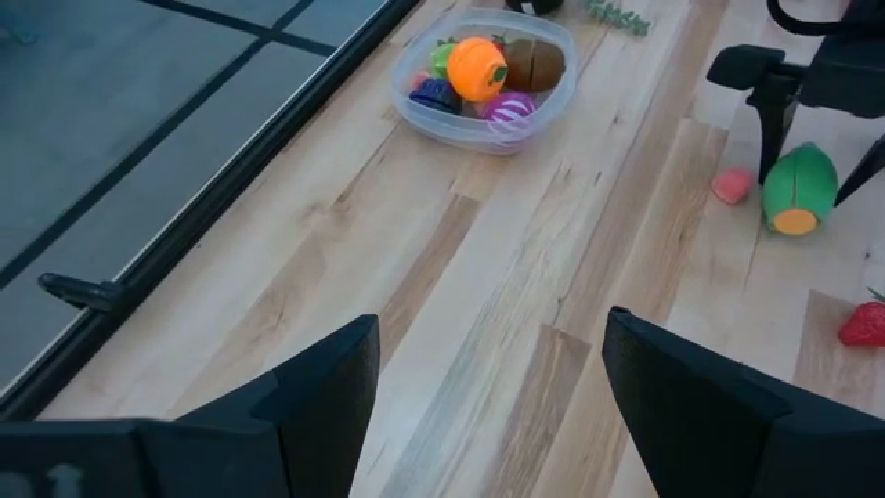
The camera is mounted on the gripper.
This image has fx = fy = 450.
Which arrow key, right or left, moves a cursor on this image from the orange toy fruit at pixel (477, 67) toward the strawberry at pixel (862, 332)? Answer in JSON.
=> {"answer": "right"}
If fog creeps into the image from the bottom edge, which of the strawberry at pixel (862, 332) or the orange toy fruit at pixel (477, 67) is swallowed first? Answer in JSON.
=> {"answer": "the strawberry"}
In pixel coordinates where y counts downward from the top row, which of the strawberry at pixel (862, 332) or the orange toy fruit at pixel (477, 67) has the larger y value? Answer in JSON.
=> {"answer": "the strawberry"}
